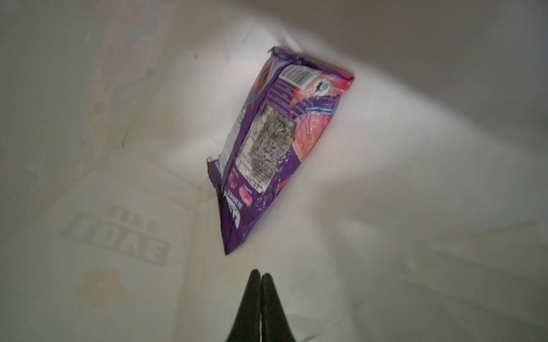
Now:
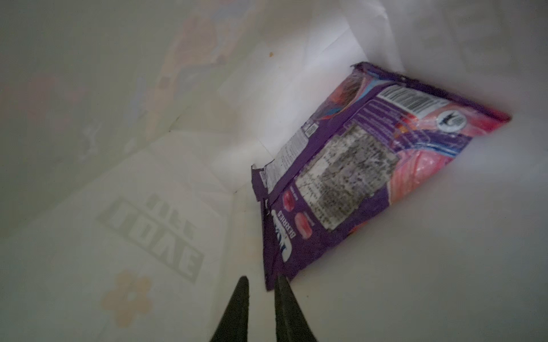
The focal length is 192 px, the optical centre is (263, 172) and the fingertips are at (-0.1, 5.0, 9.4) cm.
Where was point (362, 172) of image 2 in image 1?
[274, 141]
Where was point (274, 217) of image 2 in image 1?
[226, 197]
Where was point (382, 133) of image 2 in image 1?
[282, 107]
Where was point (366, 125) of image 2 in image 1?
[273, 103]
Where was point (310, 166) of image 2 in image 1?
[242, 146]
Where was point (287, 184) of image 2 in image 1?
[231, 166]
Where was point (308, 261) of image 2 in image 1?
[252, 222]
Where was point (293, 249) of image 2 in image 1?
[241, 216]
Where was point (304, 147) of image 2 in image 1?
[238, 131]
